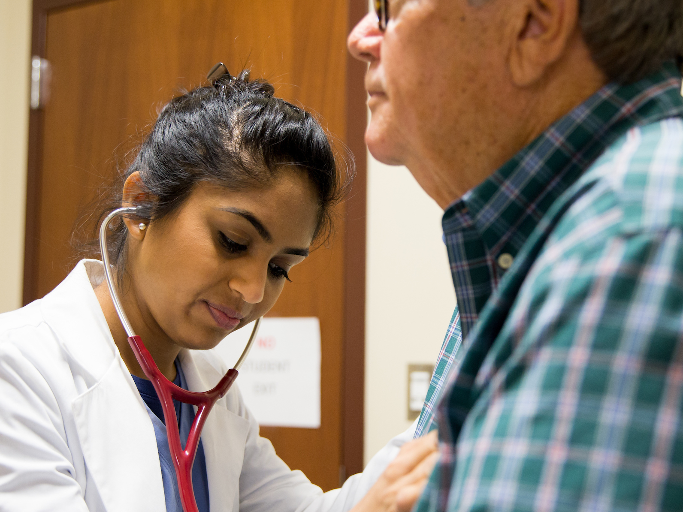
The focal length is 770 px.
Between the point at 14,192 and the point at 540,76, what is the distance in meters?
2.20

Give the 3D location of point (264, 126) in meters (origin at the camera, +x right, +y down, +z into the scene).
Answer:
(-0.12, -0.20, 1.22)

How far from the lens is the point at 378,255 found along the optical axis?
189 centimetres

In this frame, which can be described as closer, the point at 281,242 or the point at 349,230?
the point at 281,242

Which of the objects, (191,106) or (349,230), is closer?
(191,106)

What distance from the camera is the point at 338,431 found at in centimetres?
188

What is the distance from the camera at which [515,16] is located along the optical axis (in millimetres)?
626

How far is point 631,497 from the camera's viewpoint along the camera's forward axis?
15.8 inches

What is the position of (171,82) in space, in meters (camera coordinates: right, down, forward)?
(-0.48, -0.49, 2.25)

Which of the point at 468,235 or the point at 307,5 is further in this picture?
the point at 307,5

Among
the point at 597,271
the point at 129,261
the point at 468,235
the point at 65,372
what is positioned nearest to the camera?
the point at 597,271

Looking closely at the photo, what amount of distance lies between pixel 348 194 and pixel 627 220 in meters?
1.47

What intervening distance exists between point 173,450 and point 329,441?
891 mm

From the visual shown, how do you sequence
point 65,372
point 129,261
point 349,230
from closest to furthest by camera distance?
point 65,372
point 129,261
point 349,230

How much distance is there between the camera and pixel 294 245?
1.22 m

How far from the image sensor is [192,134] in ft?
4.04

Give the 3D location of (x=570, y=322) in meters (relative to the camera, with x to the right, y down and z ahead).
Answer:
(0.13, 0.04, 0.44)

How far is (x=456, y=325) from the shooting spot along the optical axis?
0.91m

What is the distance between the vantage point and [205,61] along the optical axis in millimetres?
2206

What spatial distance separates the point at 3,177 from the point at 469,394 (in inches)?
91.2

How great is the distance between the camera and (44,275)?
7.89ft

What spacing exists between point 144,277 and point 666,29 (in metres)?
0.86

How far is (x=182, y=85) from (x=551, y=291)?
1906 millimetres
